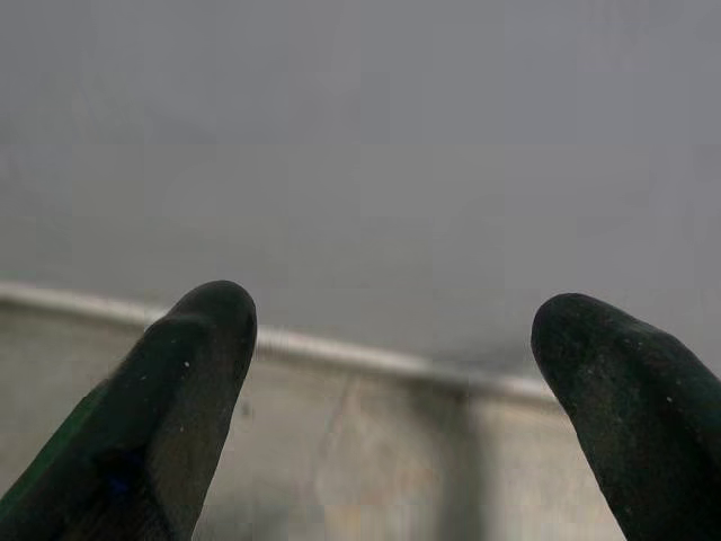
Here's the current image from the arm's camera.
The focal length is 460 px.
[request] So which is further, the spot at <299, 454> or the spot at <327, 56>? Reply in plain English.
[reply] the spot at <299, 454>
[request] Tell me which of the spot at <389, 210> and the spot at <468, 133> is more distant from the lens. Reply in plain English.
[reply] The spot at <389, 210> is further.
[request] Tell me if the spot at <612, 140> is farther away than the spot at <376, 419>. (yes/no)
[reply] no
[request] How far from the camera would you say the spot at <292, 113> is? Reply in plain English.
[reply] Maybe 31.1 cm.
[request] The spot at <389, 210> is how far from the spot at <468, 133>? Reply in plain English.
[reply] Close to 10.3 cm.
